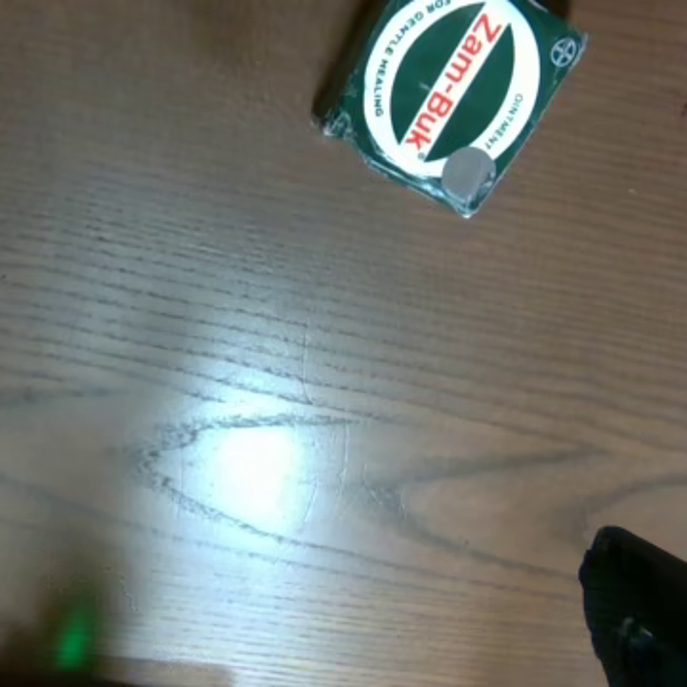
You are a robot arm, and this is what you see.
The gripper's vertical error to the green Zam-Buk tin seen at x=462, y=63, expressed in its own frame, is 6.6 centimetres up.
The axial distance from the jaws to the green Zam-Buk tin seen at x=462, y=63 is 13.4 centimetres.
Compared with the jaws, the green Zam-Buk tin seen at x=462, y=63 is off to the right.
